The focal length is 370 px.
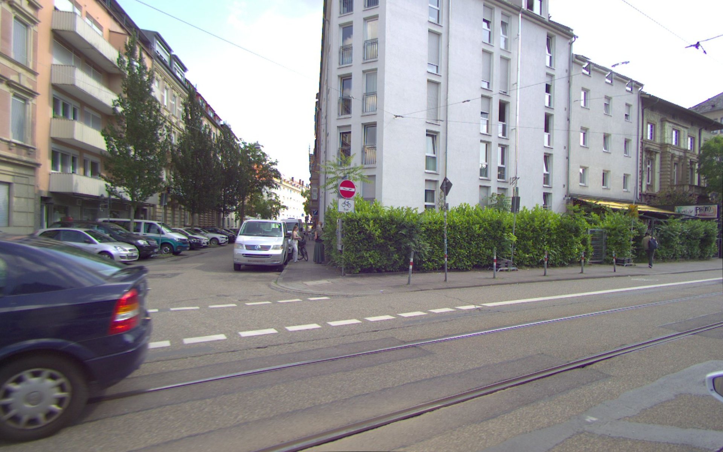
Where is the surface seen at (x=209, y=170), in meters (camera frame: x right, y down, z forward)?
(-12.77, -4.59, 30.51)

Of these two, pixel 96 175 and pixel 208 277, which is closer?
pixel 208 277

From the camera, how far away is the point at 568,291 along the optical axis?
30.2 feet

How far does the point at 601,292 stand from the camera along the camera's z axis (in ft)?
30.2

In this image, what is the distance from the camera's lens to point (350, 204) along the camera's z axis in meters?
12.2

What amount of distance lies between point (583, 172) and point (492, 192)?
1093 centimetres

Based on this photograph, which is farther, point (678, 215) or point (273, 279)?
point (678, 215)

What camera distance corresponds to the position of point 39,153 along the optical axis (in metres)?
19.4

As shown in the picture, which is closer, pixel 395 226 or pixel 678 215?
pixel 395 226

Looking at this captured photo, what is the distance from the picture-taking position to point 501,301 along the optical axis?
25.2 feet

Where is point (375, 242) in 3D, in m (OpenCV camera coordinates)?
(0.37, 0.42, 12.26)

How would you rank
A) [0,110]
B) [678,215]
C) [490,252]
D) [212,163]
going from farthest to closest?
[212,163] → [678,215] → [0,110] → [490,252]

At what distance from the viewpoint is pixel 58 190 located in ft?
68.5

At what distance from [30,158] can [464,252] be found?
21.2m

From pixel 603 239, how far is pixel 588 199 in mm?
6628

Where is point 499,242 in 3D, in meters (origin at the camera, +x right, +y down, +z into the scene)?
(5.52, 0.55, 15.17)

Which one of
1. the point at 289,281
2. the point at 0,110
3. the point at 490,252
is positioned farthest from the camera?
the point at 0,110

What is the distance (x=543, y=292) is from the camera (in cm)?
890

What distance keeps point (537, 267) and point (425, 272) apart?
5925 millimetres

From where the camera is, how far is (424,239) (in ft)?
43.1

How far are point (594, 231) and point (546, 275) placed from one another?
925 centimetres

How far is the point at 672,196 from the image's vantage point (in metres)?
30.0

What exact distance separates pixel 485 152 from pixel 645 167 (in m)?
21.6
